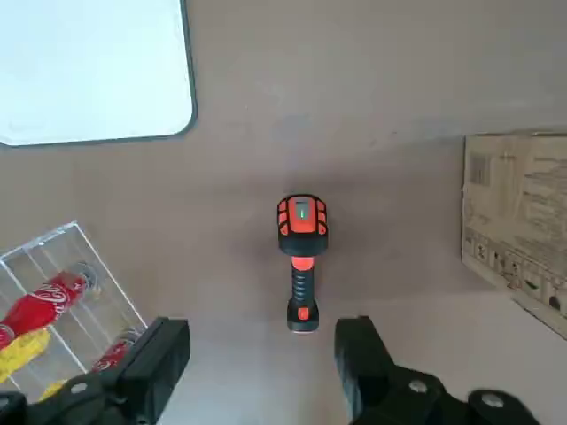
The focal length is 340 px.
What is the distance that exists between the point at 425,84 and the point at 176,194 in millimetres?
404

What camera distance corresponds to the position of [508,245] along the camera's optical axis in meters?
0.418

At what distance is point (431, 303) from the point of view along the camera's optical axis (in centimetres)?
57.2

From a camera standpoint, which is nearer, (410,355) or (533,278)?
(533,278)

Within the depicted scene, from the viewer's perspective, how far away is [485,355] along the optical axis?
0.596 metres

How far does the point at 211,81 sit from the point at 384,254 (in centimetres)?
37.3

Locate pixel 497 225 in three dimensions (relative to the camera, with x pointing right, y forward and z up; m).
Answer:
(0.272, 0.438, -0.012)

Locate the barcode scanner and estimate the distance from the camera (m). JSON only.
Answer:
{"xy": [301, 257], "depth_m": 0.454}

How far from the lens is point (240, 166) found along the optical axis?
20.45 inches

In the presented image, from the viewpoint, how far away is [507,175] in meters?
0.409

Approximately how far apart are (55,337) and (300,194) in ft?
1.603

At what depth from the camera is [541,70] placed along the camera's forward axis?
1.593 feet

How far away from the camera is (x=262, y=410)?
627 millimetres

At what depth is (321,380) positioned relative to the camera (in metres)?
0.609

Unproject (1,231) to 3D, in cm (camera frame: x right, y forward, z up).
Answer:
(-46.1, 54.9, -2.5)

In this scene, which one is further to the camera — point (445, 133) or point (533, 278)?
point (445, 133)

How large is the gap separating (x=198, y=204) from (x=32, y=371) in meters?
0.438

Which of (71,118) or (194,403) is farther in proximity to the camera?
(194,403)
